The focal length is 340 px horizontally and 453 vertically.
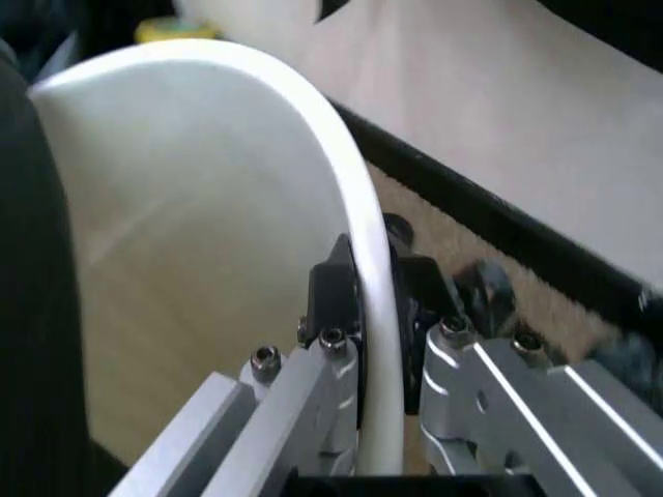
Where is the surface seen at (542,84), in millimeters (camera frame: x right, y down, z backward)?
(164, -95, -253)

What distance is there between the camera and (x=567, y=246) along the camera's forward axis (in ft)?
1.021

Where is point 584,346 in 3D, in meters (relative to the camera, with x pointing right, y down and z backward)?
(0.243, 0.067, -0.313)

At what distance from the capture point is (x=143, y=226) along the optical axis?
204 mm

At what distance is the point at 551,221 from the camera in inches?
12.23

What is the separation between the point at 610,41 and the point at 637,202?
12.0 centimetres

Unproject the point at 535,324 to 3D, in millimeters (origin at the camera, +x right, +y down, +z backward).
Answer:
(207, 55, -331)

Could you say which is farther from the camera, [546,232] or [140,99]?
[546,232]

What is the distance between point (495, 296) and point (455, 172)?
10.8 centimetres

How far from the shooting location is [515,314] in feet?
1.119

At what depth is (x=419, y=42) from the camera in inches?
12.13

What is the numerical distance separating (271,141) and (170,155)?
64 mm

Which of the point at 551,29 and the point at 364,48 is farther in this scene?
the point at 364,48

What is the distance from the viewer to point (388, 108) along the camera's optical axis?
0.381 metres

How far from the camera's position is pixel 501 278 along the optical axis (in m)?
0.359

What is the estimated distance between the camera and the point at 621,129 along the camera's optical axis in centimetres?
23.2

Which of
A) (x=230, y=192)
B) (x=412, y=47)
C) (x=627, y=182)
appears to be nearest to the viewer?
(x=230, y=192)

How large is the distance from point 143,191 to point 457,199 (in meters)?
0.310

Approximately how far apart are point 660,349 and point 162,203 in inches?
16.02

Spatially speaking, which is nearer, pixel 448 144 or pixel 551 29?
pixel 551 29

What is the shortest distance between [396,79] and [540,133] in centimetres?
14.2

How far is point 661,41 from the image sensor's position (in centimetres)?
16.6

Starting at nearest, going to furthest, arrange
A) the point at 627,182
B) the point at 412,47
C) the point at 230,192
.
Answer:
the point at 230,192 < the point at 627,182 < the point at 412,47
